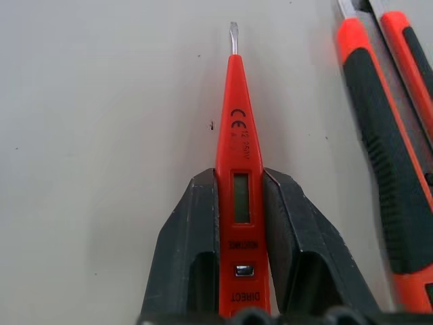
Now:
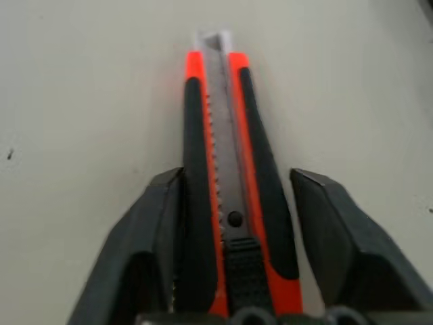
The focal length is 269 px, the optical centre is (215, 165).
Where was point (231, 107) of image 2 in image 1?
[403, 72]
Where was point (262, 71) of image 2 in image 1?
[416, 27]
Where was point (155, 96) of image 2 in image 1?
[320, 63]
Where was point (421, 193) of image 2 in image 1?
out of view
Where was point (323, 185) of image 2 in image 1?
on the gripper
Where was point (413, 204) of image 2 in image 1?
out of view
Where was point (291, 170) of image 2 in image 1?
on the gripper
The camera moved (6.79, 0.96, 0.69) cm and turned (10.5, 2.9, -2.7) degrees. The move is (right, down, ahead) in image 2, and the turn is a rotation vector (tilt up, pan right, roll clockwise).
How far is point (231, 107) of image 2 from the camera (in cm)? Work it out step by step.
Same point in image 1: (403, 72)
Lens distortion: small
Without the rotation = (403, 72) rotated by (-10.5, -2.9, 2.7) degrees = (379, 134)
Shift in x = 379 - 231 = 148 px
Pixels from centre = 379 - 215 = 164 px
Depth = (focal length * move right - pixels from centre * move ahead) / shift = (269 * 6.79 - 164 * 0.69) / 148 = (1826.51 - 113.16) / 148 = 1713.35 / 148 = 11.6 cm
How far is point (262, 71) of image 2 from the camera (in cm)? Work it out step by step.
Same point in image 1: (416, 27)
Lens distortion: too large to triangulate
Depth ~ 13.2 cm
